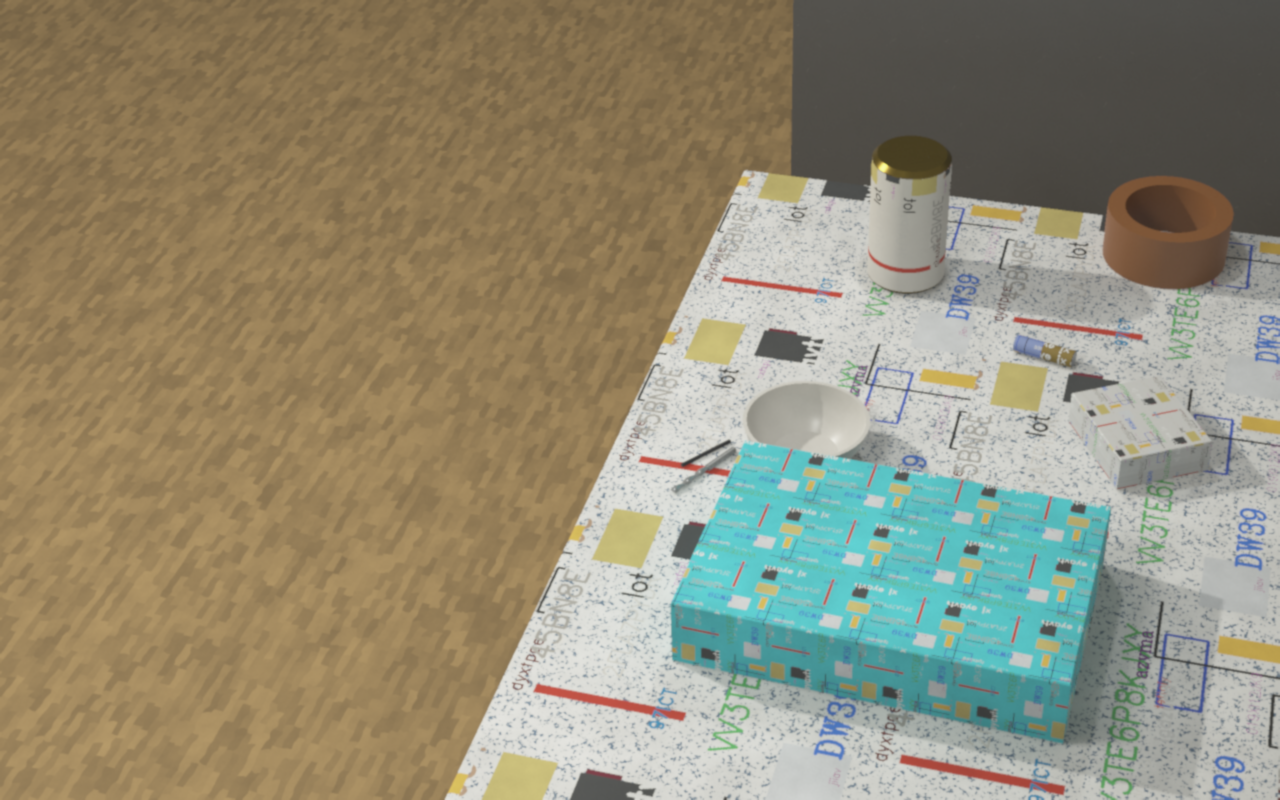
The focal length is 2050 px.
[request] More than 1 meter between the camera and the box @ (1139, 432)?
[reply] Yes
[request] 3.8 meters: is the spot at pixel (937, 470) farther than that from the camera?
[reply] No
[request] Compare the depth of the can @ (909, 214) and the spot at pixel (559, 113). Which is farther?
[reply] The spot at pixel (559, 113)
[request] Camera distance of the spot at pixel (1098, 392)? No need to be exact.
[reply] Roughly 1.6 meters
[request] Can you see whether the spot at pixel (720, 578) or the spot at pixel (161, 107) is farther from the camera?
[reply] The spot at pixel (161, 107)
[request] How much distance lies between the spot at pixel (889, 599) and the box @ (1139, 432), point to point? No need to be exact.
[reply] Roughly 0.3 meters
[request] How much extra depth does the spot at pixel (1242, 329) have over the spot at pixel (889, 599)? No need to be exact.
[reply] Roughly 0.3 meters
